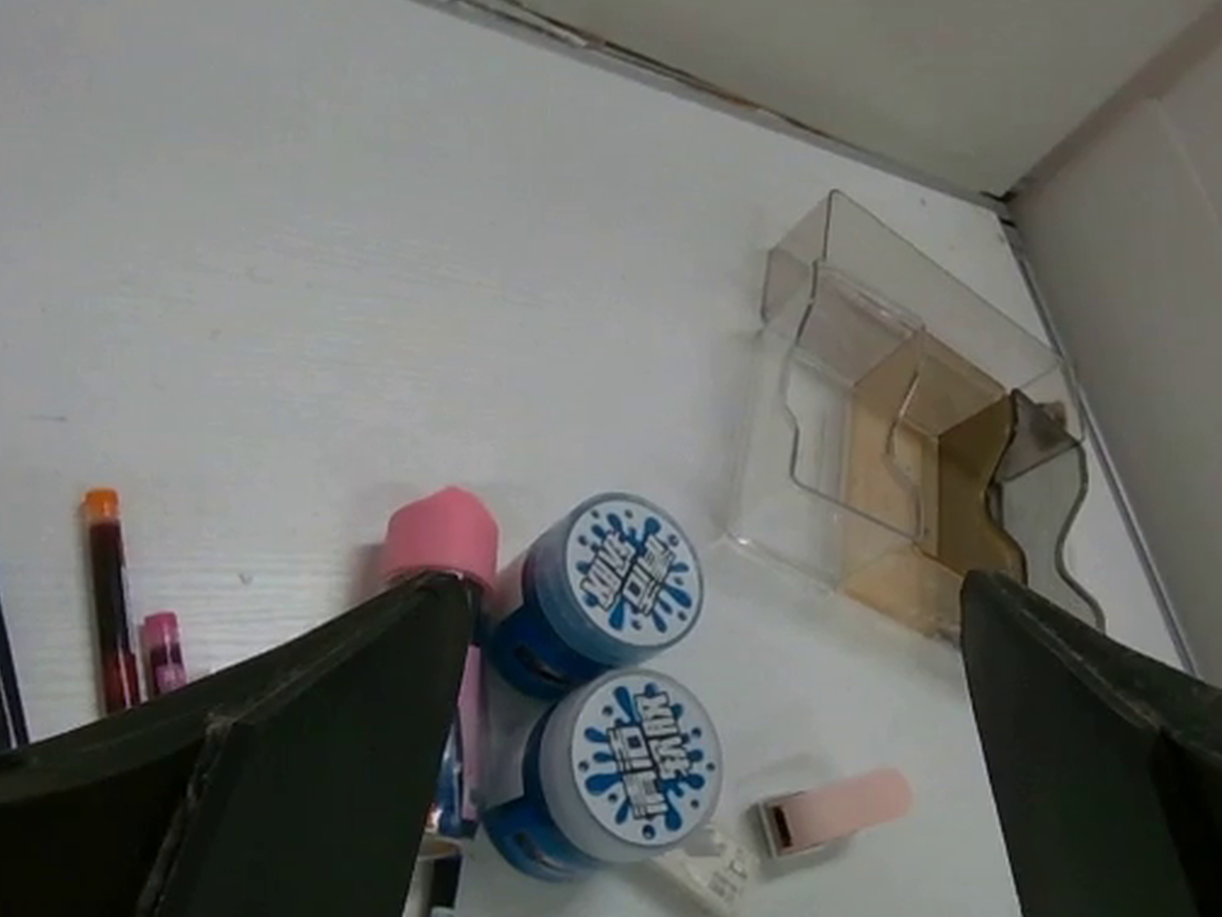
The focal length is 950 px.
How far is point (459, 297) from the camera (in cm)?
45.0
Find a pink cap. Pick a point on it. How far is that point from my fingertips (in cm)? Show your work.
Where the fingertips would meet: pixel (708, 590), depth ≈ 14.9 cm
Pink cap: pixel (444, 532), depth ≈ 34.7 cm
Forward = object depth - fingertip depth = 34.7 - 14.9 = 19.8 cm
Right of the fingertips ≈ -10.4 cm
Down from the fingertips ≈ 0.0 cm
Total distance = sqrt(forward^2 + right^2 + down^2) = sqrt(19.8^2 + (-10.4)^2 + 0.0^2) = 22.4 cm
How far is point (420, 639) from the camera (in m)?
0.126
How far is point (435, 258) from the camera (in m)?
0.451
